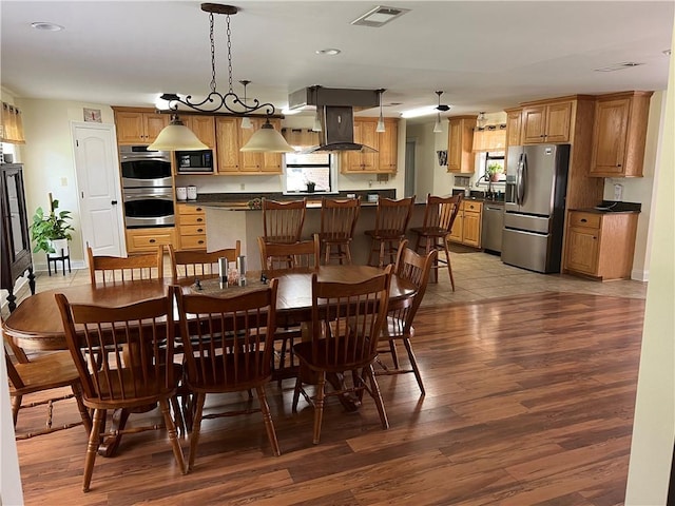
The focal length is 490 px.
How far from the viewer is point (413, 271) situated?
11.1ft

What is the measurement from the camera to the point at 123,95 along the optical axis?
602 centimetres

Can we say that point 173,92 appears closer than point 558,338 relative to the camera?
No

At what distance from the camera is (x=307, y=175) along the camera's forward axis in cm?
877

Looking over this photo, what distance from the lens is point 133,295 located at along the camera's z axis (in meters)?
2.78

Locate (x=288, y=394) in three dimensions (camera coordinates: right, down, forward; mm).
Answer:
(-320, 925, 3180)

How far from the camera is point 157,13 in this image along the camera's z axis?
2754 millimetres

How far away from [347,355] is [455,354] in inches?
58.2

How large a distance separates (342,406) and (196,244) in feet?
18.0

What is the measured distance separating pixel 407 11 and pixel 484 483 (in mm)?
2499

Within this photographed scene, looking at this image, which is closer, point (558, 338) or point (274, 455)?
point (274, 455)

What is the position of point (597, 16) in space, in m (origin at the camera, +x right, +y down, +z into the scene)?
(1.52, -1.39, 2.86)

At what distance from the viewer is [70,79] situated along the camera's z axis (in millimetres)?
4891

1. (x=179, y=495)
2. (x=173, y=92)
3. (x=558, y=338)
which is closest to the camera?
(x=179, y=495)

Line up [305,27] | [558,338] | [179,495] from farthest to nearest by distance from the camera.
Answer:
[558,338] > [305,27] > [179,495]

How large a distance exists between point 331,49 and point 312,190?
16.8 ft

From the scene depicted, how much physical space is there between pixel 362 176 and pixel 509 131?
2899 mm

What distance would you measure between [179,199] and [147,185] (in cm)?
56

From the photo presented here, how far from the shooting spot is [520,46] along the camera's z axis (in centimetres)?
360

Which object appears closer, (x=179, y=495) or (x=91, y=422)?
(x=179, y=495)

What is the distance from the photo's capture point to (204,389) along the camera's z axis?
238 cm

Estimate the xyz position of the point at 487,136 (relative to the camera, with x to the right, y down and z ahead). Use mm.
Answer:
(2545, -1974, 8258)

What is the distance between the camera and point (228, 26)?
9.99ft
